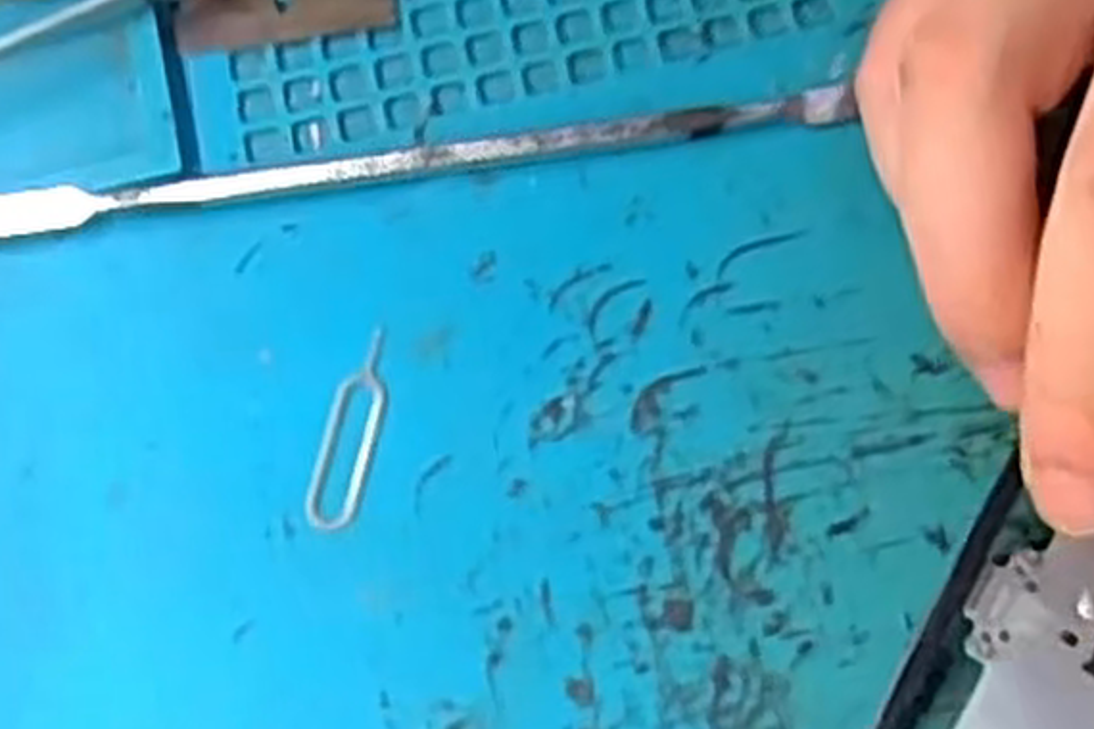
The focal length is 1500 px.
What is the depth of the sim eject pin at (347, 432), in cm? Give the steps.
Edge pixels: (379, 331), (324, 533)
True size ≈ 3.3 cm
Size in pixels = sqrt((379 - 324)^2 + (533 - 331)^2) = 209 px
Depth = focal length * true size / size in pixels = 1500 * 3.3 / 209 = 23.7 cm
